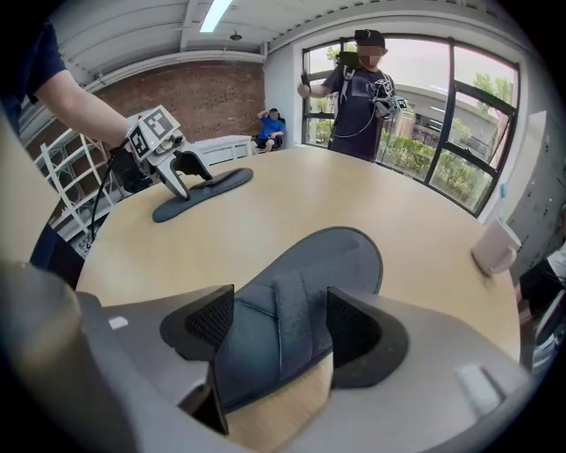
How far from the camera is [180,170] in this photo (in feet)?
0.98

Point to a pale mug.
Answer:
(495, 246)

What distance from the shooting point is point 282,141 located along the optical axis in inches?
112.44

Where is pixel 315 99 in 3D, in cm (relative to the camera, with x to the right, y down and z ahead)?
(62.0, -238.2, 200.7)

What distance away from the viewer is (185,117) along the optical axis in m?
1.86

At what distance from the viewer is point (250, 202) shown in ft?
0.82

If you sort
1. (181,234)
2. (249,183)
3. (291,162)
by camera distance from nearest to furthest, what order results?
1. (181,234)
2. (249,183)
3. (291,162)

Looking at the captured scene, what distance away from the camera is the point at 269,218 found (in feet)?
0.69

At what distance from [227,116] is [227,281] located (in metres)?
3.49

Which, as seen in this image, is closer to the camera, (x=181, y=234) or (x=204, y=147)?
(x=181, y=234)

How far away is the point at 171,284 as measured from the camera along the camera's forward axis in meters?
0.12

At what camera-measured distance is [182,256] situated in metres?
0.15

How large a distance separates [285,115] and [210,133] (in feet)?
5.47

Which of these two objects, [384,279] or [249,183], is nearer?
[384,279]

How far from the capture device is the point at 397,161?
1.52 m

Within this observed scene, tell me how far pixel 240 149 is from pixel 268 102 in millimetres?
1379

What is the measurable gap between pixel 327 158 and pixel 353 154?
1.379ft

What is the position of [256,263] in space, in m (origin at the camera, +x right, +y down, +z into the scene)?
(-0.032, 0.048, 0.147)
